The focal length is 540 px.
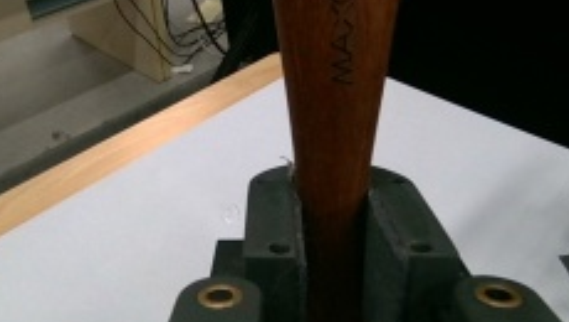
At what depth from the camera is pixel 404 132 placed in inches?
21.95

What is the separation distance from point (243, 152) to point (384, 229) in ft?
1.49

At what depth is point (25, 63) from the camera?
1858 millimetres

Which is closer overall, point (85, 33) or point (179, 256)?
point (179, 256)

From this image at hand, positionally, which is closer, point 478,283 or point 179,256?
point 478,283

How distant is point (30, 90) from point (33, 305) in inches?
59.64

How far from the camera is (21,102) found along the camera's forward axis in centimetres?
166.3

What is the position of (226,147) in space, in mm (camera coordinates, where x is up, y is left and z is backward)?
(13, 59, -540)

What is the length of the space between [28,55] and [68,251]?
1.70 meters

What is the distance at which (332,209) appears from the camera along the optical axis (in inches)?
3.63

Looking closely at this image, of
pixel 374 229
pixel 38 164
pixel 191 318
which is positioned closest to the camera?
pixel 191 318

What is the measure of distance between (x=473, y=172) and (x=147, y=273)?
30.9 cm

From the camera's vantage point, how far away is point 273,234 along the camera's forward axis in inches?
3.24

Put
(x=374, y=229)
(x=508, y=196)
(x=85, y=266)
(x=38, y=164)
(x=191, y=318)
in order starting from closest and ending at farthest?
(x=191, y=318), (x=374, y=229), (x=85, y=266), (x=508, y=196), (x=38, y=164)

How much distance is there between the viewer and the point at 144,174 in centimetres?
50.9

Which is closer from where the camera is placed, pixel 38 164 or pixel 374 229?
pixel 374 229

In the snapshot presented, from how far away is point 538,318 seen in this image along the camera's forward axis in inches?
2.60

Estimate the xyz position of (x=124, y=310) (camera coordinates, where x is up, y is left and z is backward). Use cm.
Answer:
(-11.0, 11.8, -38.8)

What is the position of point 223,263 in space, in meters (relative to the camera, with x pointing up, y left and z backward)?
(-0.017, 0.010, -0.086)

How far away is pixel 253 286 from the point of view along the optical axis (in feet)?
0.24

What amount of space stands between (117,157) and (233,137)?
0.400 feet

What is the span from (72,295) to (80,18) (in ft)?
5.69

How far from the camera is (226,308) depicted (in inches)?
2.66
